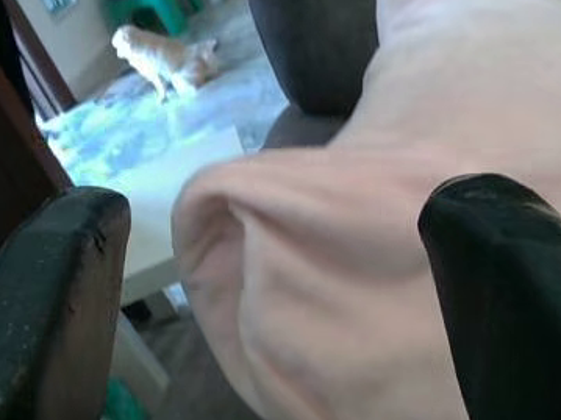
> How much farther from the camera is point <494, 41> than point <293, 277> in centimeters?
Approximately 11.1 cm
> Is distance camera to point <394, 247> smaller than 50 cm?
Yep
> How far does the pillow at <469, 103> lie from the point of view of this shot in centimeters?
Approximately 28.0 cm
